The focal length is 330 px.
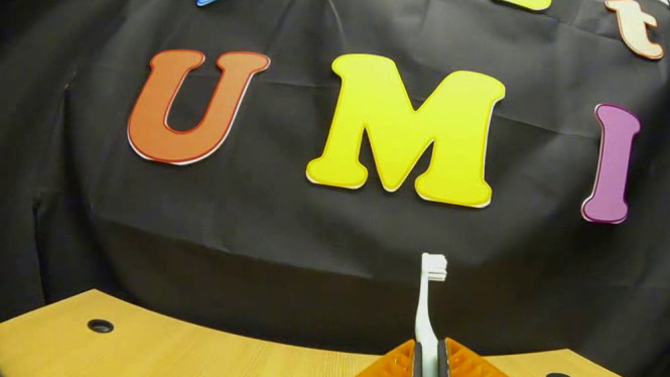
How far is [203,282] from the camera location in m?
0.54

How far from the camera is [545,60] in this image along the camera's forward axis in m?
0.59

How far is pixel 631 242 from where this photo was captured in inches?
18.42

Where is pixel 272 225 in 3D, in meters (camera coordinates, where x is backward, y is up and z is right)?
(-0.549, -0.069, -0.110)

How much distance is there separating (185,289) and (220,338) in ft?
0.39

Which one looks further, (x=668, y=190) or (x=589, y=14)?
(x=589, y=14)

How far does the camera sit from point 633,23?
52.2cm

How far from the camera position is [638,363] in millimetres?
391

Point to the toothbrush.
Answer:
(424,331)

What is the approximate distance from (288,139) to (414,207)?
0.865 feet

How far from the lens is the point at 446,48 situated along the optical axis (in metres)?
0.60

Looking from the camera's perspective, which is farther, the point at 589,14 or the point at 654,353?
the point at 589,14

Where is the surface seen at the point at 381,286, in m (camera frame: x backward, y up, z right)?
(-0.529, -0.192, 0.074)

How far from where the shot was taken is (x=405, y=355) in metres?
0.12

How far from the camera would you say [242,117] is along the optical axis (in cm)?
58.3

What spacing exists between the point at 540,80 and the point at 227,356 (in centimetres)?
87.7

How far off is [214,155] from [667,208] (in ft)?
3.22
